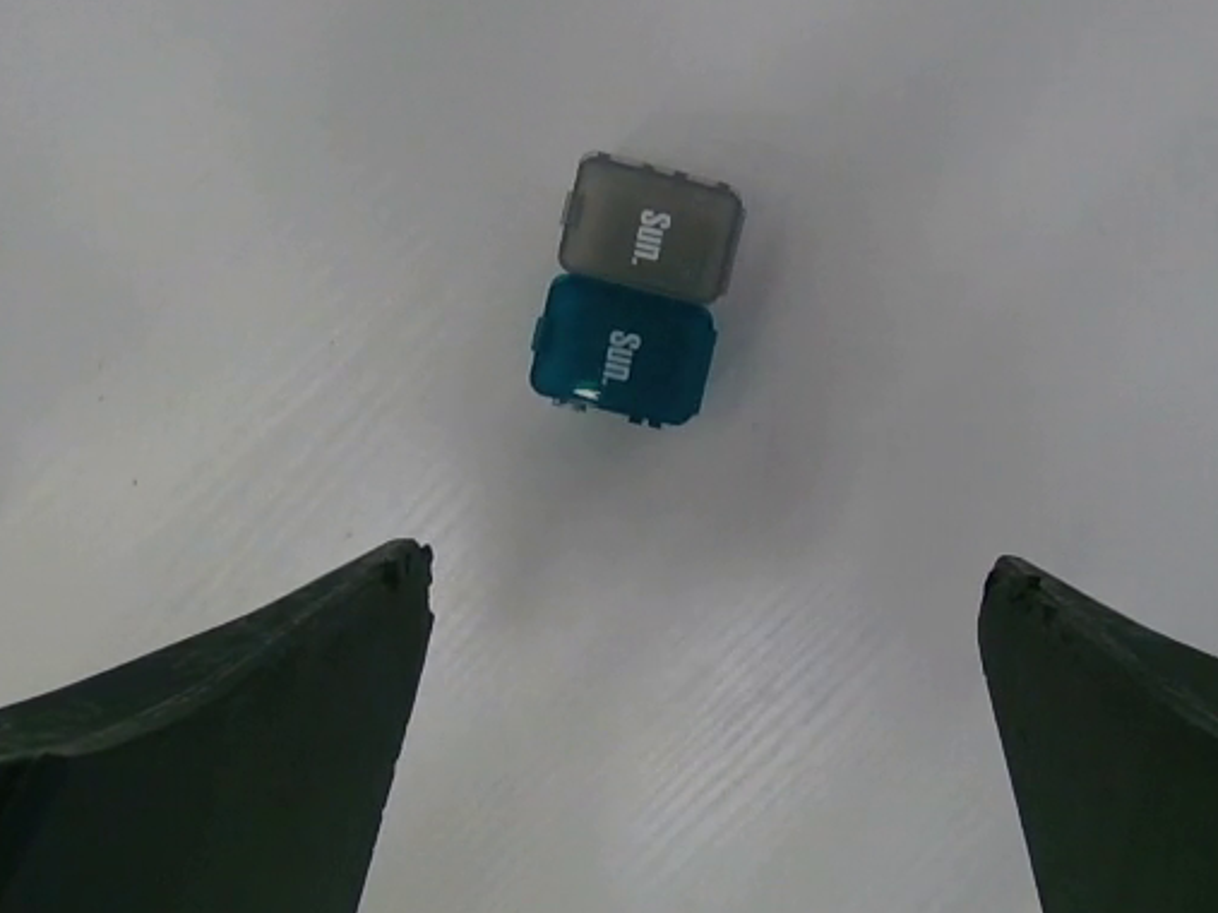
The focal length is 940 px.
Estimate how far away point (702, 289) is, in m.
0.21
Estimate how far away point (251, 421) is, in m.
0.23
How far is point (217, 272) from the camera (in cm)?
22.6
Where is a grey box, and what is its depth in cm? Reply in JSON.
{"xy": [647, 227], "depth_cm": 21.2}
